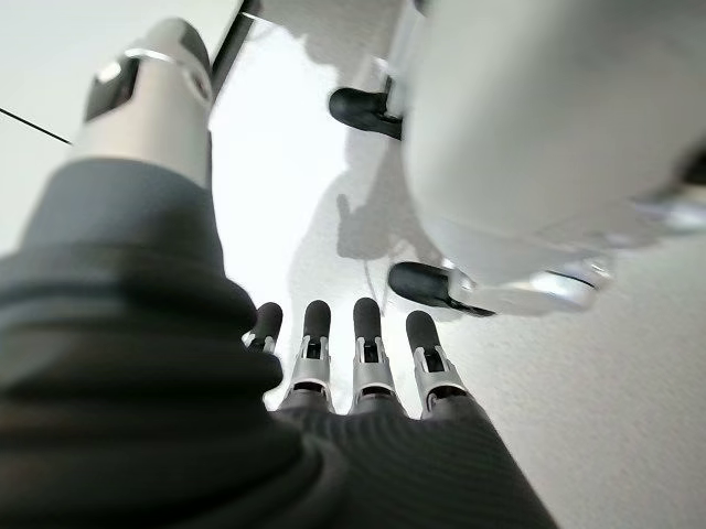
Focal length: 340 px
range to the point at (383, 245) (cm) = 64.3
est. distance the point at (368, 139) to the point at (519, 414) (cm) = 56.2
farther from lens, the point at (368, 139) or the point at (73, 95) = point at (368, 139)
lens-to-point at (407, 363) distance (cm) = 62.1
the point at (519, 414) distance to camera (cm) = 61.3
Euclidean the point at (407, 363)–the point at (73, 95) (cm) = 62.4
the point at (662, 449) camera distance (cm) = 60.4
